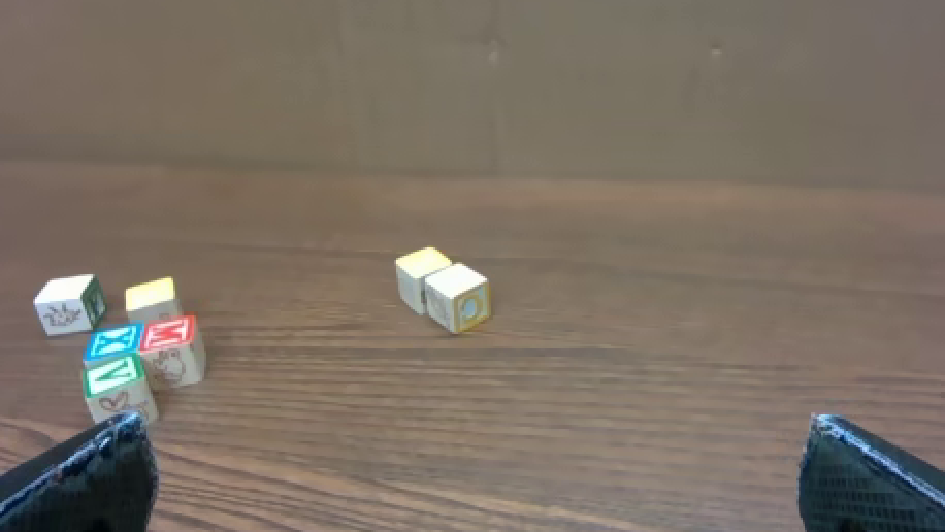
To pick up the whitish block at x=459, y=293, how wide is it across? Roughly is fine.

4 cm.

